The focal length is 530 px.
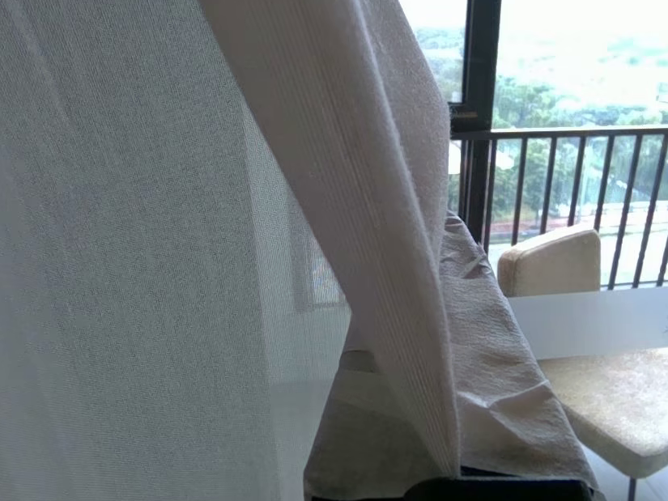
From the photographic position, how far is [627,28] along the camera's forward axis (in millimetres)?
1802

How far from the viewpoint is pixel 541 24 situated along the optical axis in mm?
1756

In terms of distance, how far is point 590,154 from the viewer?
1870 mm

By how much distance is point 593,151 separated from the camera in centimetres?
187.3

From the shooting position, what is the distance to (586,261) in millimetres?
1753

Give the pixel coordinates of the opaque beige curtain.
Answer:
(358, 195)

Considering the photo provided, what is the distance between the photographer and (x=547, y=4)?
1742 mm
